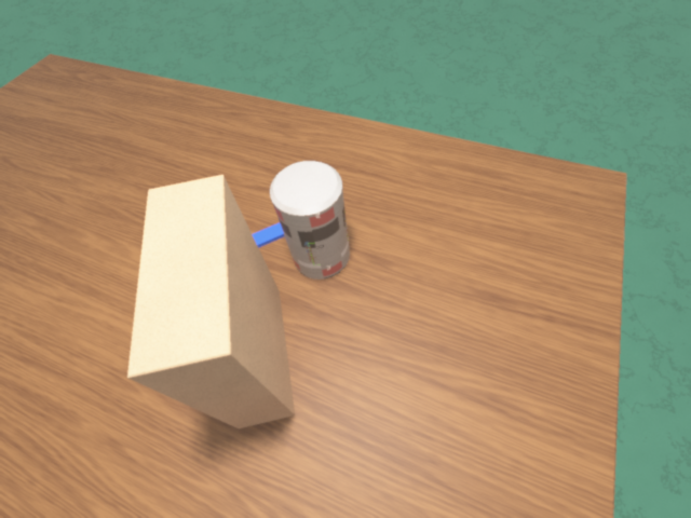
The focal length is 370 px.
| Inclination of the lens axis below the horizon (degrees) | 57 |
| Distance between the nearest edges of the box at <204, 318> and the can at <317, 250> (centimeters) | 3.1 |
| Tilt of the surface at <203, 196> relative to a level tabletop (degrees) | 0 |
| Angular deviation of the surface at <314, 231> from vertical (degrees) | 0 |
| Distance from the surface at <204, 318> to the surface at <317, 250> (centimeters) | 17.5 |
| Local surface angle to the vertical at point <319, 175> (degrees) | 90 |
